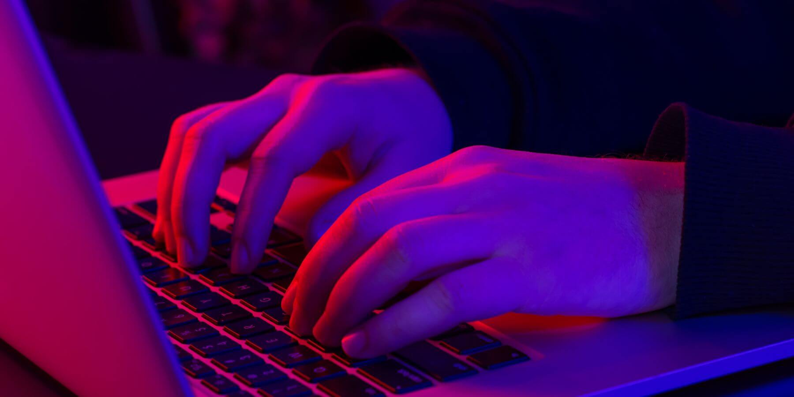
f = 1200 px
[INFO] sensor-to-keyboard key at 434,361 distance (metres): 0.403
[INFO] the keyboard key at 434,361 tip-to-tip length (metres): 0.027
